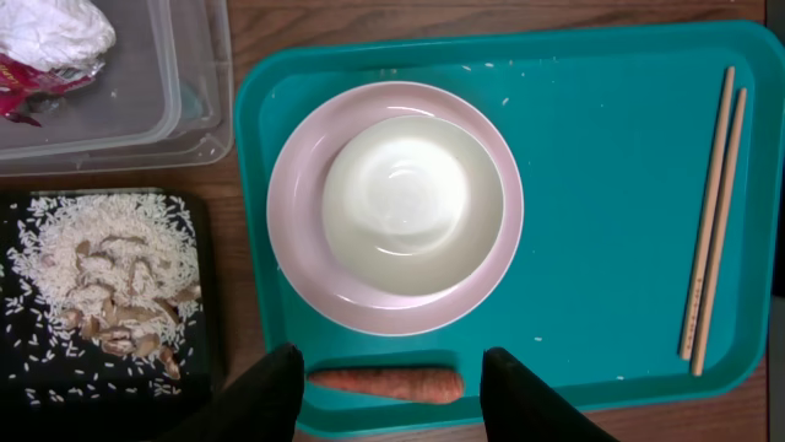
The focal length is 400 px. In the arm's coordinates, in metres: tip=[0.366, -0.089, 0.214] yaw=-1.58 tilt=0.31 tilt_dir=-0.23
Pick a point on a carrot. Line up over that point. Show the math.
Carrot: pixel (429, 386)
Where the gripper would land: (372, 223)
Offset right in the picture: about 0.045 m
Offset up in the picture: about -0.127 m
Picture right, in the arm's axes = (cos(yaw), sin(yaw)) = (cos(-1.58), sin(-1.58)) = (-0.009, -1.000)
Picture up, in the arm's axes = (-sin(yaw), cos(yaw)) = (1.000, -0.009)
Move = offset right * picture right + offset up * picture up = 0.045 * (-0.009, -1.000) + (-0.127) * (1.000, -0.009) = (-0.127, -0.044) m
Target = tip + move = (0.366, -0.089) + (-0.127, -0.044) = (0.239, -0.133) m
Distance to move = sqrt((-0.127)^2 + (-0.044)^2) = 0.134 m
Lined up already (within 0.02 m)? 0.134 >= 0.02, so no
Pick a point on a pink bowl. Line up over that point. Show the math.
Pink bowl: pixel (383, 313)
Where the gripper would land: (372, 223)
Offset right in the picture: about 0.008 m
Offset up in the picture: about -0.071 m
Picture right, in the arm's axes = (cos(yaw), sin(yaw)) = (cos(-1.58), sin(-1.58)) = (-0.009, -1.000)
Picture up, in the arm's axes = (-sin(yaw), cos(yaw)) = (1.000, -0.009)
Move = offset right * picture right + offset up * picture up = 0.008 * (-0.009, -1.000) + (-0.071) * (1.000, -0.009) = (-0.071, -0.007) m
Target = tip + move = (0.366, -0.089) + (-0.071, -0.007) = (0.295, -0.096) m
Distance to move = sqrt((-0.071)^2 + (-0.007)^2) = 0.071 m
Lined up already (within 0.02 m)? 0.071 >= 0.02, so no
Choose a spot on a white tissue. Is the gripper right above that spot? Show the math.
White tissue: pixel (55, 31)
Where the gripper would land: (372, 223)
Offset right in the picture: about -0.197 m
Offset up in the picture: about 0.125 m
Picture right, in the arm's axes = (cos(yaw), sin(yaw)) = (cos(-1.58), sin(-1.58)) = (-0.009, -1.000)
Picture up, in the arm's axes = (-sin(yaw), cos(yaw)) = (1.000, -0.009)
Move = offset right * picture right + offset up * picture up = -0.197 * (-0.009, -1.000) + 0.125 * (1.000, -0.009) = (0.127, 0.196) m
Target = tip + move = (0.366, -0.089) + (0.127, 0.196) = (0.493, 0.107) m
Distance to move = sqrt(0.127^2 + 0.196^2) = 0.234 m
Lined up (within 0.02 m)? 0.234 >= 0.02, so no
